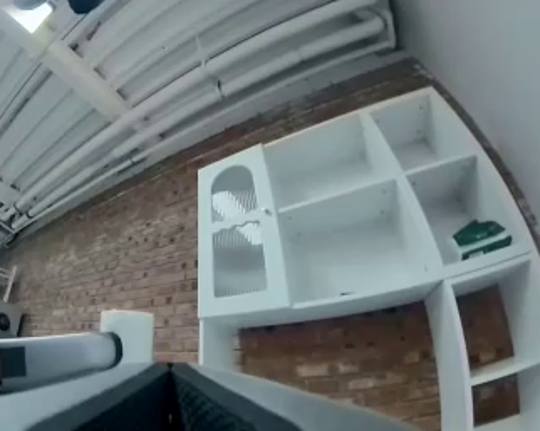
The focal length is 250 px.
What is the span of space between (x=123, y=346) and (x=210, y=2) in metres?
1.96

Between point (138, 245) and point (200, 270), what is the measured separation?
0.89 m

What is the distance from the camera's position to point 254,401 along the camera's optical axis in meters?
0.07

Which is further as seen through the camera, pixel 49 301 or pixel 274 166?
pixel 49 301

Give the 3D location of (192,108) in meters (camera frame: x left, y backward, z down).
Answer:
(0.464, -1.531, -0.705)

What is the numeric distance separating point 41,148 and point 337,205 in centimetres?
273.6

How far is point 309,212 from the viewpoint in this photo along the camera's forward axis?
37.10 inches

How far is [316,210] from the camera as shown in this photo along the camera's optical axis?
939mm

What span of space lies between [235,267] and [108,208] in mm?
1611

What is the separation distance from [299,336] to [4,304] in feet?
8.33

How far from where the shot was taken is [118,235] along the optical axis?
162.8 centimetres

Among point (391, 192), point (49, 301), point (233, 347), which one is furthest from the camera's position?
point (49, 301)

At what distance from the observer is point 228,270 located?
2.796 feet

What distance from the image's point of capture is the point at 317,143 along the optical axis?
111.8cm

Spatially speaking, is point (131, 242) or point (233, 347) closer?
point (233, 347)

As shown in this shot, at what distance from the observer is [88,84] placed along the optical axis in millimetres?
1379

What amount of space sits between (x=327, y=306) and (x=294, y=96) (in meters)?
1.44

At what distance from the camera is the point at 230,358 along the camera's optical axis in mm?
911

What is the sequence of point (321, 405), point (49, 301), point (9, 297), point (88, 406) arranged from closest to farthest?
1. point (88, 406)
2. point (321, 405)
3. point (49, 301)
4. point (9, 297)

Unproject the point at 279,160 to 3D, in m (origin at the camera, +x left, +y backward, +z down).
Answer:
(-0.046, -1.157, -0.244)

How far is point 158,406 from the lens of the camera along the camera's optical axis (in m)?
0.08

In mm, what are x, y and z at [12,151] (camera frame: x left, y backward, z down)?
(2636, -1736, -774)

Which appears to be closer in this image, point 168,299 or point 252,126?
point 168,299
